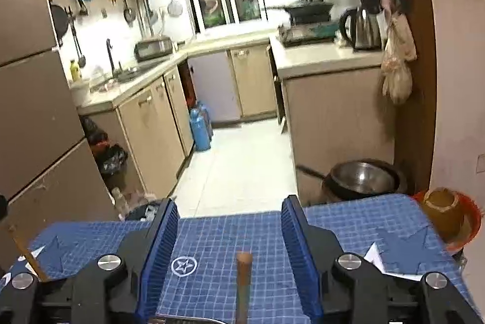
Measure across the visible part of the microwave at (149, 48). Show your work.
Physical span ≈ 37.4 cm
Edge pixels: (134, 52), (172, 44)
Apparent span = sqrt((172 - 134)^2 + (52 - 44)^2) = 39 px
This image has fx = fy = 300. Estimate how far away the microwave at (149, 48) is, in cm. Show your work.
Distance from the camera = focal length * physical span / apparent span = 300 * 37.4 / 39 = 287.7 cm
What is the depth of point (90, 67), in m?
2.066
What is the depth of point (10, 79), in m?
0.705
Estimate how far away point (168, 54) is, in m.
2.801
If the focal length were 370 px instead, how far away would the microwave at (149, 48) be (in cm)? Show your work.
Distance from the camera = focal length * physical span / apparent span = 370 * 37.4 / 39 = 354.8 cm
